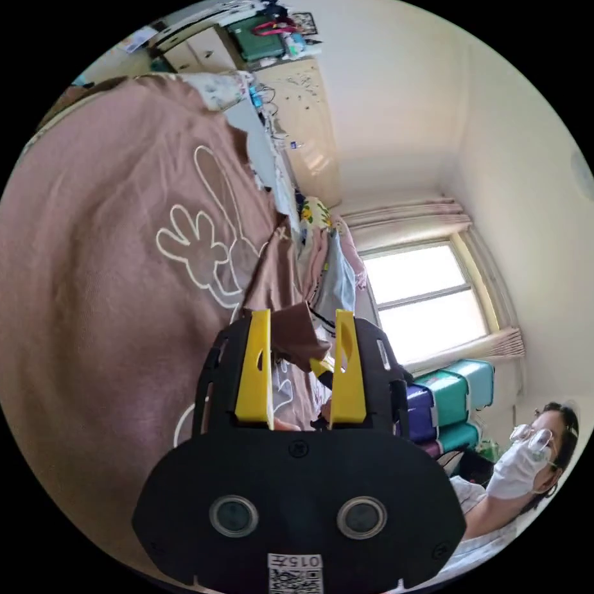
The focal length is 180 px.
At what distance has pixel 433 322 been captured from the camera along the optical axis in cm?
175.7

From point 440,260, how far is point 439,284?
38.5 centimetres

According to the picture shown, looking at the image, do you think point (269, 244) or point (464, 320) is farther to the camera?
point (464, 320)

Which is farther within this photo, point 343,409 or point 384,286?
point 384,286

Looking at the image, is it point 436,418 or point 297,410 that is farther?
point 436,418

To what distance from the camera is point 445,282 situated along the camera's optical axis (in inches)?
73.79

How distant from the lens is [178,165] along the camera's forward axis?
15.0 cm

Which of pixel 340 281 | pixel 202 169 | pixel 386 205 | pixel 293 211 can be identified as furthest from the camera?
pixel 386 205

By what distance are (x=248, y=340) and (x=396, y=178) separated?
290.1cm

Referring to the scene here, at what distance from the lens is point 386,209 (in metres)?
2.06

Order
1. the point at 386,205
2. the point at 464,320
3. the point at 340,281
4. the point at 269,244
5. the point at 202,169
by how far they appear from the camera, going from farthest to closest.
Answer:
1. the point at 386,205
2. the point at 464,320
3. the point at 340,281
4. the point at 269,244
5. the point at 202,169

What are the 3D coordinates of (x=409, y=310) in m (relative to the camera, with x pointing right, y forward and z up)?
(1.345, 1.906, -0.148)

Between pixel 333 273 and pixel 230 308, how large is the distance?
1.722 feet

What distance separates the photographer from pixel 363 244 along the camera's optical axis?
6.704 feet

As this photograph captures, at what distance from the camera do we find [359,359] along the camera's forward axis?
0.263ft

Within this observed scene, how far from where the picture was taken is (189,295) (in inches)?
5.73

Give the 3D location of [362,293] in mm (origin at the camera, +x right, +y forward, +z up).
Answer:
(735, 1948, 49)

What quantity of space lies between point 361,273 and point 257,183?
131.8 cm

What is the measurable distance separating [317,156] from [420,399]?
249.0cm

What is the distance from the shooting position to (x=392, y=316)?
194.2 centimetres

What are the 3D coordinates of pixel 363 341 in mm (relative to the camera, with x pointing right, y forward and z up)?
(35, 90, -23)

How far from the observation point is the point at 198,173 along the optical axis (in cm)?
18.8

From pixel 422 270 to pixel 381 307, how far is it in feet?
2.68
